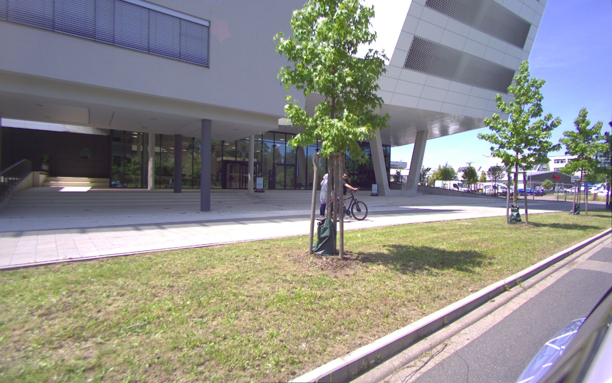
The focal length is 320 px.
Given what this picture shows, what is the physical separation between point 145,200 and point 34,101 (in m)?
6.79

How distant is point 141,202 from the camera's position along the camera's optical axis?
17.2 meters

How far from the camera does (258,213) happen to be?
46.0 feet

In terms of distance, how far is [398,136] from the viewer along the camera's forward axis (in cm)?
3670

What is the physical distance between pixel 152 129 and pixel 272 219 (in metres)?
10.8

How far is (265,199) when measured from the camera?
21672 mm

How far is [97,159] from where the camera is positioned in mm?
28518

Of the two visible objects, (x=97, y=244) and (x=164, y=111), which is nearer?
(x=97, y=244)

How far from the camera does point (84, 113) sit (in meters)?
14.0

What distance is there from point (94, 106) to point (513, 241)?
1503 cm

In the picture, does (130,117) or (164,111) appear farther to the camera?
(130,117)

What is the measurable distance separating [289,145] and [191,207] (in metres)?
12.0

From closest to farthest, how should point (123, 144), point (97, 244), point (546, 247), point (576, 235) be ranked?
point (97, 244) → point (546, 247) → point (576, 235) → point (123, 144)

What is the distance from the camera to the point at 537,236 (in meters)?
8.83

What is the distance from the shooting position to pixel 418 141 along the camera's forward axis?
111ft

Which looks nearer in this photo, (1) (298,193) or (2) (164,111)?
(2) (164,111)

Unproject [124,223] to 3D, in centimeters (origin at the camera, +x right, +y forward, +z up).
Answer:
(-528, 940, -103)

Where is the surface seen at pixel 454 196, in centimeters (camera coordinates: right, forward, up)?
(1594, 3319, -90)

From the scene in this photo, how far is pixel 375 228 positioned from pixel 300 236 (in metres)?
3.20

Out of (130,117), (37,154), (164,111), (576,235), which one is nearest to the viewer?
(576,235)

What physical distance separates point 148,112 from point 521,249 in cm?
1389

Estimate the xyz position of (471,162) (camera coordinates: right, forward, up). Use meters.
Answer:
(23.84, 44.55, 3.47)

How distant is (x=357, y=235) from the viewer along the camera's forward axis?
804cm
